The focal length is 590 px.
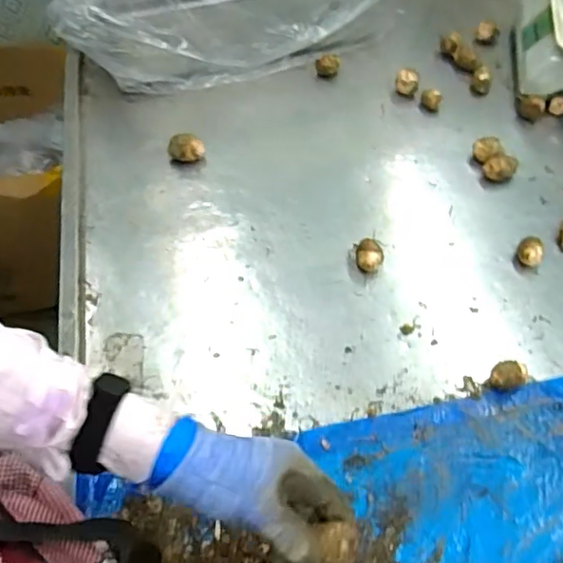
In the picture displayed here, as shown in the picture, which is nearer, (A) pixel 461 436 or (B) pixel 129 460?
(B) pixel 129 460

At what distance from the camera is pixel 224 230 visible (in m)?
0.770

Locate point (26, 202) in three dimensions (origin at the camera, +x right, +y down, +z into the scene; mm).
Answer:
(-500, -155, 1200)

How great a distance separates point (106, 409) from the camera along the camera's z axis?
0.410 meters

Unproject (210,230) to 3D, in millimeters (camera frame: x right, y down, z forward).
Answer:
(-91, -66, 769)

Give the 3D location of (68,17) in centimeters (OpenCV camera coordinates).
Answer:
(-27.4, -34.2, 78.5)

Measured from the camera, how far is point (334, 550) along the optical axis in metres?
0.421

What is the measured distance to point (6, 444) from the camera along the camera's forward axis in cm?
40.9

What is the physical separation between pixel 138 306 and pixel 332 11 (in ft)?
1.802

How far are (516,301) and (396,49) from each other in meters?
0.502

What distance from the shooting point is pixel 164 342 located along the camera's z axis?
0.680m

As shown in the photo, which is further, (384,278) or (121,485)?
(384,278)

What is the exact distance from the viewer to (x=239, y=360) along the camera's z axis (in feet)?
2.194

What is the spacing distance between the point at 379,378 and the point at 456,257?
0.670 feet

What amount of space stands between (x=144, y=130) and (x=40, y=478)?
0.514m

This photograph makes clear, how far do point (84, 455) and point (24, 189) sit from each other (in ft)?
3.055

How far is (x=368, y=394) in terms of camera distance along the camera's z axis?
64.6 cm

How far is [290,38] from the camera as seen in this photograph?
89.8 centimetres

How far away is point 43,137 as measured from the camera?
1.337 metres

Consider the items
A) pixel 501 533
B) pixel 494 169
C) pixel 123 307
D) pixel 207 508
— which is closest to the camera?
pixel 207 508

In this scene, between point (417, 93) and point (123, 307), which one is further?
point (417, 93)

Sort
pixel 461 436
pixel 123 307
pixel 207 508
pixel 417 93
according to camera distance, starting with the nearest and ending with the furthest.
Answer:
pixel 207 508 < pixel 461 436 < pixel 123 307 < pixel 417 93

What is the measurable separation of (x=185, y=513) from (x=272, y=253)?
325mm
